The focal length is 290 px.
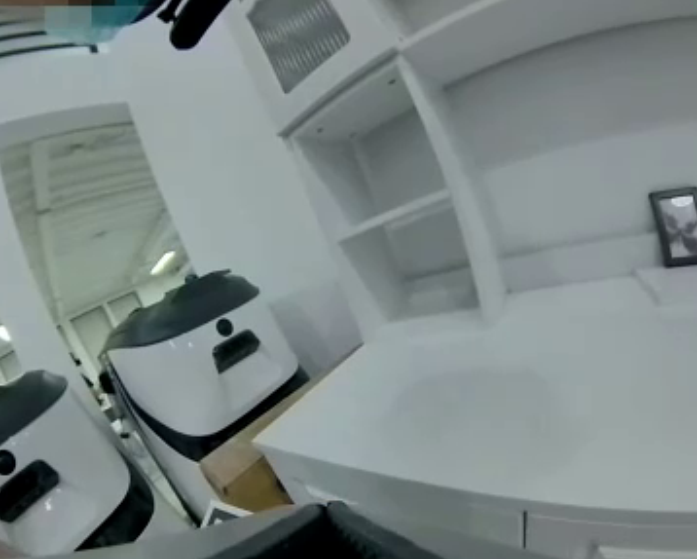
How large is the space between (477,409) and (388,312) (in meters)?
0.462

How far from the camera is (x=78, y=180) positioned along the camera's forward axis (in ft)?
6.716

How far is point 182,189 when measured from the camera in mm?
1433

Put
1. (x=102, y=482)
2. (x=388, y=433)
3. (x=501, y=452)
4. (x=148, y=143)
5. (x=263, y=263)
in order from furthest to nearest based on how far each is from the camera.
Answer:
(x=148, y=143) > (x=263, y=263) > (x=102, y=482) > (x=388, y=433) > (x=501, y=452)

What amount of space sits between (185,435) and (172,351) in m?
0.247

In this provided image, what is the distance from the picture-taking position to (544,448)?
0.221 metres

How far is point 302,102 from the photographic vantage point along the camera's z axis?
59.5 centimetres

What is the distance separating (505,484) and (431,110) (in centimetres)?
55.9

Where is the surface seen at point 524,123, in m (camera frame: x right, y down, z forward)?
(0.391, -0.367, 0.619)

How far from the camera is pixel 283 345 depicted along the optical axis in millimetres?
1009

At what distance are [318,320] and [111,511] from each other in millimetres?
938

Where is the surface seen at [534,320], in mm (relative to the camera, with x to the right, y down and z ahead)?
(343, 60, 501)

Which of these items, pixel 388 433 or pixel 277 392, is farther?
pixel 277 392

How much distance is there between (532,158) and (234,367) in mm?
955

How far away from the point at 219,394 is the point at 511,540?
785 mm

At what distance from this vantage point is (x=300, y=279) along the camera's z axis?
1.152 meters

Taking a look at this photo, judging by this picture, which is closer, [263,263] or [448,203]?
[448,203]

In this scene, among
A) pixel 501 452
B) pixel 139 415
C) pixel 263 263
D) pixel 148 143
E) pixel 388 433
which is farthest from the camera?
pixel 148 143

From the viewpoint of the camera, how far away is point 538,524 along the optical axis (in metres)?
0.168

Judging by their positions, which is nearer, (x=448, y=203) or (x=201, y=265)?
(x=448, y=203)

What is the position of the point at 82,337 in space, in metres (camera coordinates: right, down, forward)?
(-3.818, 0.612, 3.274)

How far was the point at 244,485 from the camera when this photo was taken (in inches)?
18.45

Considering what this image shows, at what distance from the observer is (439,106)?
0.576m
